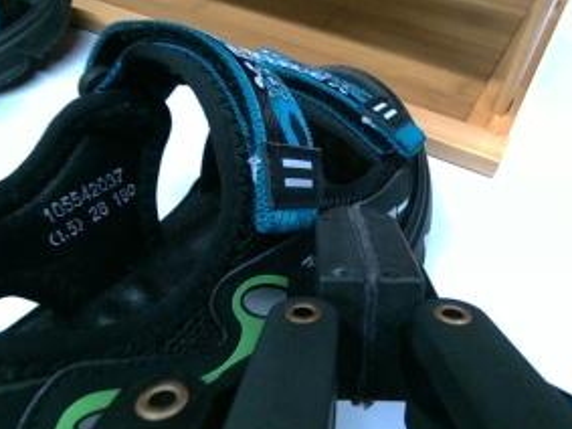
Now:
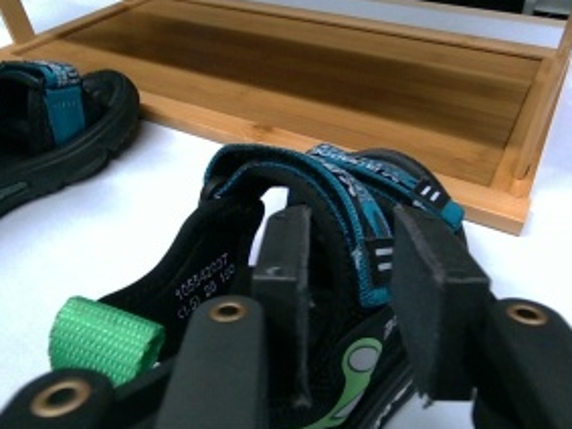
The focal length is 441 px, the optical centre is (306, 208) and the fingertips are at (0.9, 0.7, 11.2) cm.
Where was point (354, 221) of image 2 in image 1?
[256, 119]
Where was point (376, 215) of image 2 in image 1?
[294, 119]
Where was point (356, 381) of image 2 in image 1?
[256, 329]
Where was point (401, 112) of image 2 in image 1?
[376, 36]
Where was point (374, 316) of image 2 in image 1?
[279, 247]
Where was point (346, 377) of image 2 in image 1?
[242, 324]
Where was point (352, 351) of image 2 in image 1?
[248, 289]
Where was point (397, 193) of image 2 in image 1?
[342, 106]
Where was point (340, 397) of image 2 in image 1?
[234, 351]
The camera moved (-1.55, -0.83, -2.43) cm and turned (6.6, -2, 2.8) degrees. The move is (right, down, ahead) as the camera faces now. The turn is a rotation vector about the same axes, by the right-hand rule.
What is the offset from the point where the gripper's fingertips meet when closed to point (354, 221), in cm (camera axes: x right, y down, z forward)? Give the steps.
Same point in image 1: (256, 119)
Lens distortion: small
Without the rotation = (256, 119) rotated by (-6.6, 2, -2.8) degrees = (269, 173)
Parallax in x = 269 - 354 = -85 px
Pixels from centre = 269 - 306 = -37 px
Depth = (focal length * move right - pixels from centre * move ahead) / parallax = (441 * (-1.55) - (-37) * (-2.43)) / (-85) = (-683.55 - 89.91) / (-85) = -773.46 / (-85) = 9.1 cm
Right of the camera = (x - centre x) * depth / focal length = (354 - 306) * 9.1 / 441 = 1.0 cm
Down from the camera = (y - centre y) * depth / focal length = (221 - 208) * 9.1 / 441 = 0.3 cm
Offset = (right, down, depth) - fingertips = (1.0, 0.3, 9.1) - (0.9, 0.7, 11.2) = (0.1, -0.4, -2.1) cm
Between the fingers? maybe
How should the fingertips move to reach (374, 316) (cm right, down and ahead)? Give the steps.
Same point in image 1: (279, 247)
Lens distortion: small
Without the rotation = (279, 247) rotated by (-6.6, 2, -2.8) degrees = (297, 300)
Parallax in x = 297 - 374 = -77 px
Pixels from centre = 297 - 306 = -9 px
Depth = (focal length * move right - pixels from centre * move ahead) / parallax = (441 * (-1.55) - (-9) * (-2.43)) / (-77) = (-683.55 - 21.87) / (-77) = -705.42 / (-77) = 9.2 cm
Right of the camera = (x - centre x) * depth / focal length = (374 - 306) * 9.2 / 441 = 1.4 cm
Down from the camera = (y - centre y) * depth / focal length = (316 - 208) * 9.2 / 441 = 2.3 cm
Offset = (right, down, depth) - fingertips = (1.4, 2.3, 9.2) - (0.9, 0.7, 11.2) = (0.5, 1.6, -2.0) cm
Between the fingers? yes
